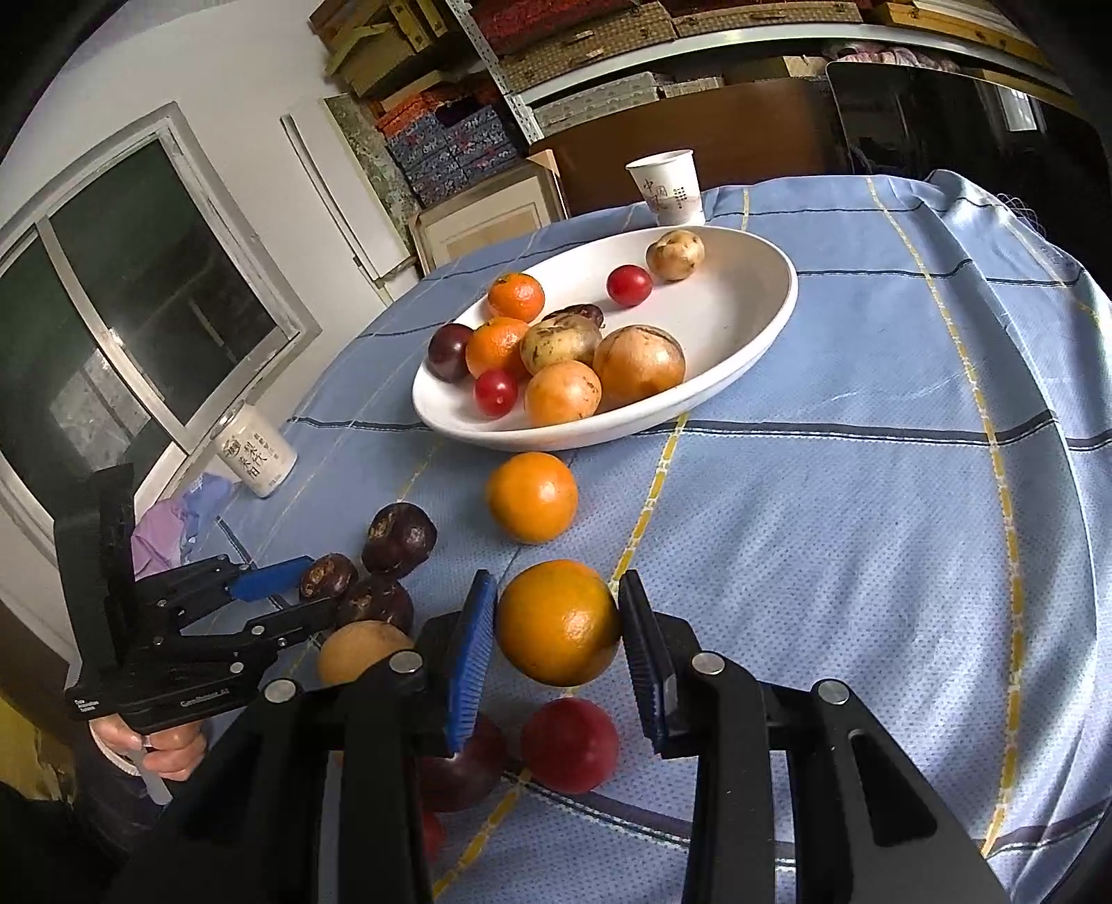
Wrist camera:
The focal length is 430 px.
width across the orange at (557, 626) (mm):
33
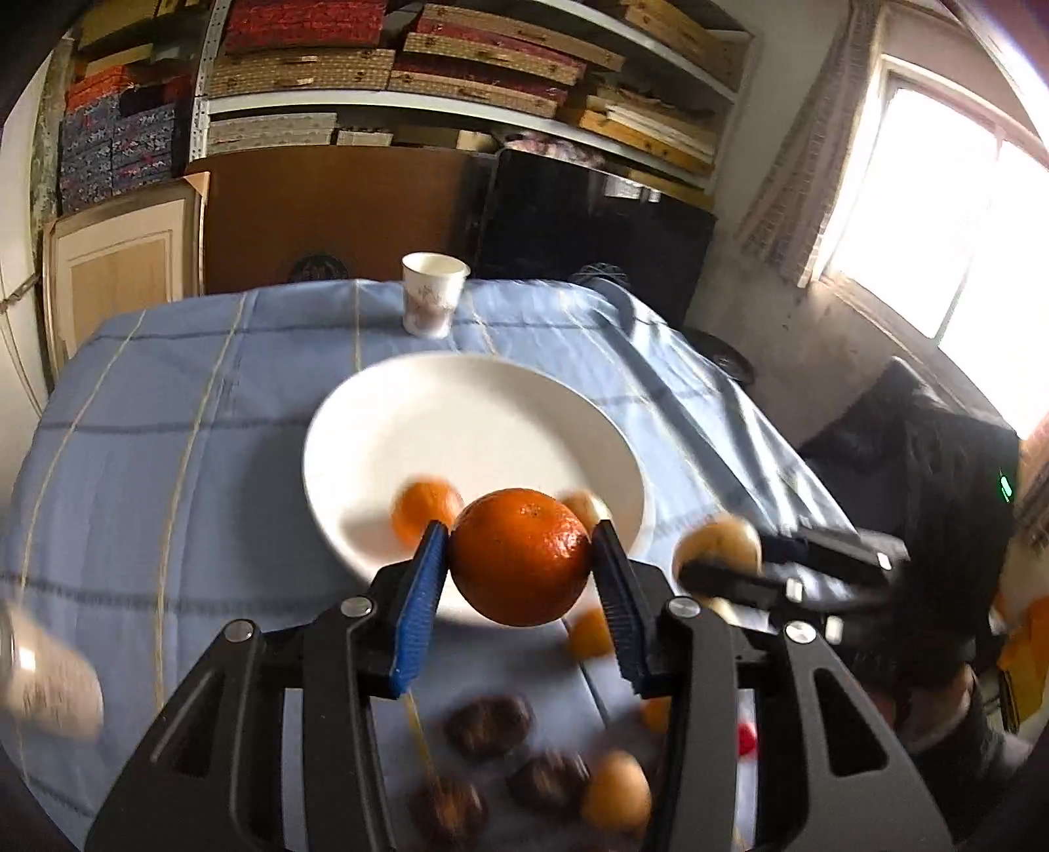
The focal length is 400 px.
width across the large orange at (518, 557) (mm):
40
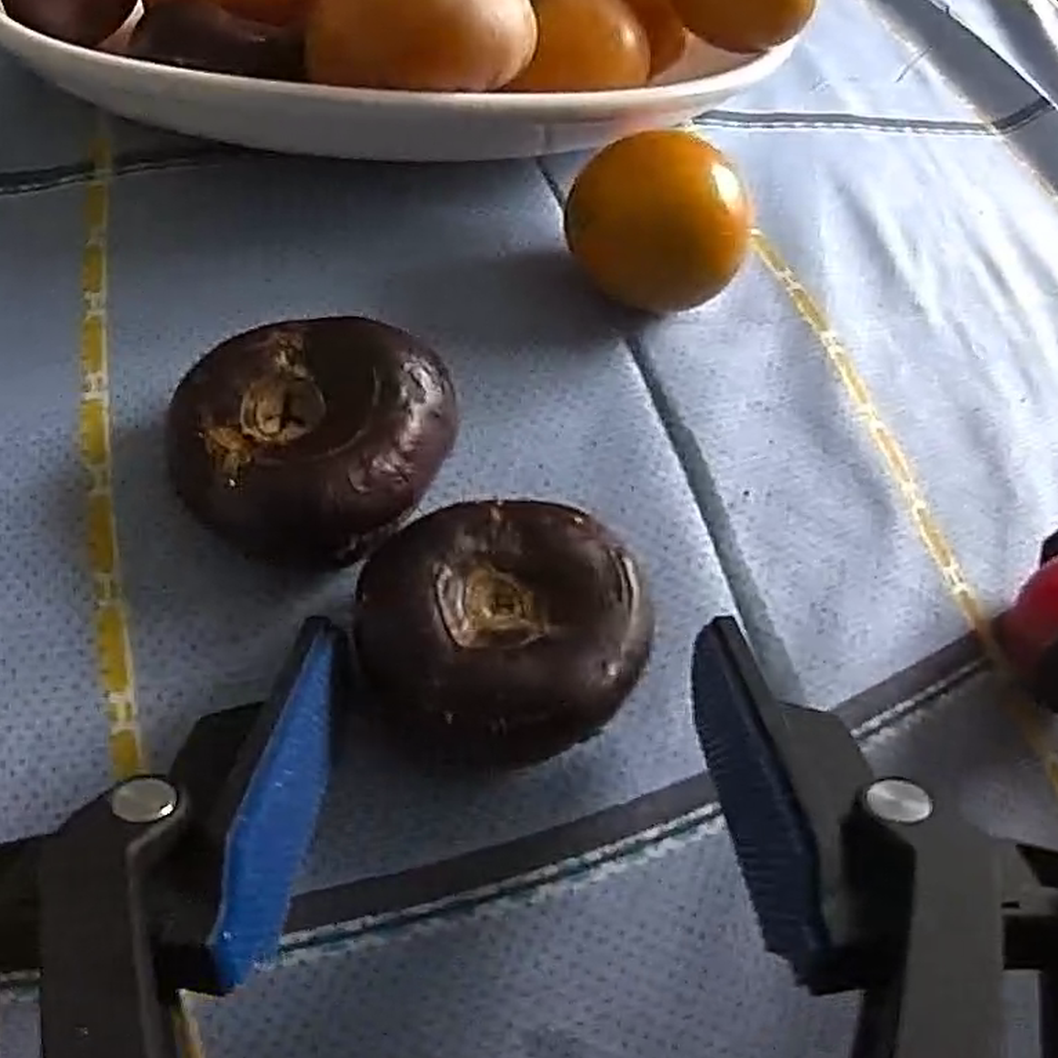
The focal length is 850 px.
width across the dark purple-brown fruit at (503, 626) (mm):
42
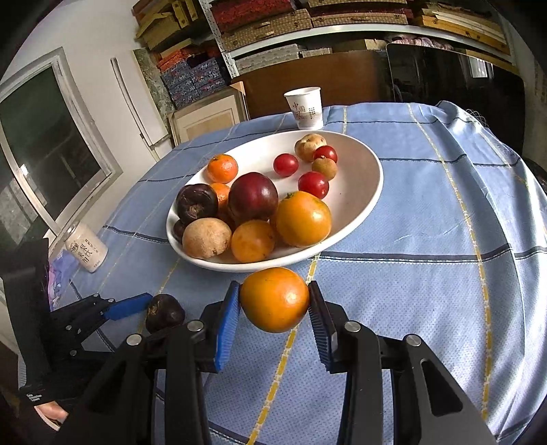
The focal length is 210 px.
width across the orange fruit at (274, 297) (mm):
36
